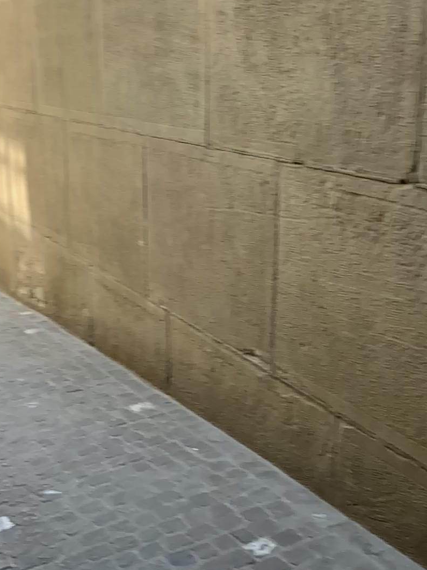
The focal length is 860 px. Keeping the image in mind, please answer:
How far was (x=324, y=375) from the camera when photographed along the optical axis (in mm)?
3230

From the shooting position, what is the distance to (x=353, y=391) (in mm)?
3078

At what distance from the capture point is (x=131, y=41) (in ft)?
14.6

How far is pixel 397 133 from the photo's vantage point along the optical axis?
8.85 feet

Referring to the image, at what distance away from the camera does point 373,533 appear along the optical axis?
10.0ft

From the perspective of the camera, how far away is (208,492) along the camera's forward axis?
11.3ft

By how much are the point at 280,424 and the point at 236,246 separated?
0.78 meters

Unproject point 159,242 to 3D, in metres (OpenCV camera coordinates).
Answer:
(-0.28, -0.22, 4.43)

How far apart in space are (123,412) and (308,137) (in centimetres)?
190

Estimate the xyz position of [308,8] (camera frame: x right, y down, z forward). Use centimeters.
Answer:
(34, -98, 304)

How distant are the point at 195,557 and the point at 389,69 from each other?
1.76 metres

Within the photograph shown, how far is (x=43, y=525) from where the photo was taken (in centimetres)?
329

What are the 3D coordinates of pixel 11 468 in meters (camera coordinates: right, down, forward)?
(-0.90, 0.81, 3.81)

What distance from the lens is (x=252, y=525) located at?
10.4 ft

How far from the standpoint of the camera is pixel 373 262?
288 centimetres
